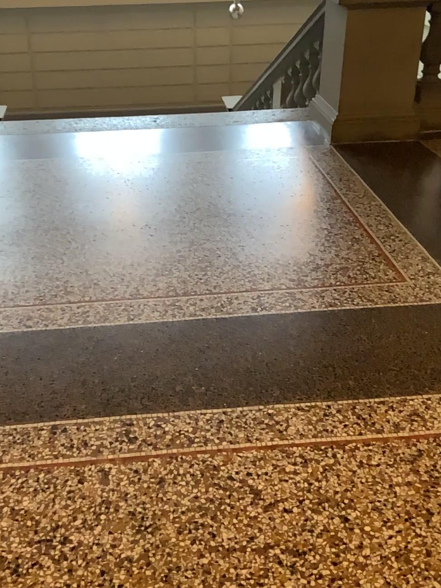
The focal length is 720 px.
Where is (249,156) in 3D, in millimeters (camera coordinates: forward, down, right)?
(4447, -855, 177)

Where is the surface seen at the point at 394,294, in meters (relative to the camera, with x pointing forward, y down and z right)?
(2.93, 0.00, 0.70)

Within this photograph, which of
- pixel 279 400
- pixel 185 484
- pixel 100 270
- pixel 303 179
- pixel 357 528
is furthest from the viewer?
pixel 303 179

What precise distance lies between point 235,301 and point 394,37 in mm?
2364

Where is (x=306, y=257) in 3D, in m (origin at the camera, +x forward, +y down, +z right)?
(3.21, -0.16, 0.38)

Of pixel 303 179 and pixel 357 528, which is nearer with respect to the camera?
pixel 357 528

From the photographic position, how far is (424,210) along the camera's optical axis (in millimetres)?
3671

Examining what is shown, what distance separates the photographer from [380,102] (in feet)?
14.9

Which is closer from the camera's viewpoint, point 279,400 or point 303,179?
point 279,400

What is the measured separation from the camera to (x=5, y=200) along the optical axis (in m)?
3.78

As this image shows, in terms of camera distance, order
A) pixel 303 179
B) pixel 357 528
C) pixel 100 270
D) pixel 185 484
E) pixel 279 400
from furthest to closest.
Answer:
pixel 303 179 > pixel 100 270 > pixel 279 400 > pixel 185 484 > pixel 357 528

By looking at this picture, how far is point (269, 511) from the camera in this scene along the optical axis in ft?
6.33

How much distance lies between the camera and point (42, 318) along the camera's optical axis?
275cm

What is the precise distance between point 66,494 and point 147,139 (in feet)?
10.5

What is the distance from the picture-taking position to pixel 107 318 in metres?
2.75

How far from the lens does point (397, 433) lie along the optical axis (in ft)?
7.22

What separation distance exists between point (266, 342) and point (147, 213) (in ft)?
4.24

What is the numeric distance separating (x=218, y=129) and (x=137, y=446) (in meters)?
3.25

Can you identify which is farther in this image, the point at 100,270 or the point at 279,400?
the point at 100,270

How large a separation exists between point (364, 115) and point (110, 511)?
337 centimetres

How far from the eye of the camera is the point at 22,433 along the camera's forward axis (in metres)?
2.17

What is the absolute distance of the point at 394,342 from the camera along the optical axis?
2.63m

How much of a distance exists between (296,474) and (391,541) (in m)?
0.31
